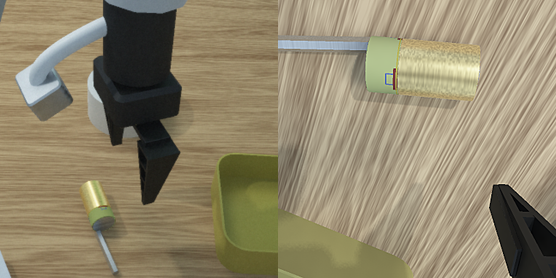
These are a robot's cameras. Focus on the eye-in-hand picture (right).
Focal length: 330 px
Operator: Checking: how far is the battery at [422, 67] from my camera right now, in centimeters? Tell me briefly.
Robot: Looking through the camera, the battery at [422, 67] is about 14.3 centimeters away.
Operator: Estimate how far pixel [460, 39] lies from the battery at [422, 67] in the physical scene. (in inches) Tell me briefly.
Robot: The direct distance between the battery at [422, 67] and pixel [460, 39] works out to 1.3 inches.
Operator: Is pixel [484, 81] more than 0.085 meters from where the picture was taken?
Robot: Yes
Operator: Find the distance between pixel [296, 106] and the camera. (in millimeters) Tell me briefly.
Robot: Pixel [296, 106] sits 183 millimeters from the camera.
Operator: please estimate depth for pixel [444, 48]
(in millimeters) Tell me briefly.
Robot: Pixel [444, 48] has a depth from the camera of 145 millimeters.
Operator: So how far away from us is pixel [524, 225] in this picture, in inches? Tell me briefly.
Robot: The camera is separated from pixel [524, 225] by 3.7 inches.
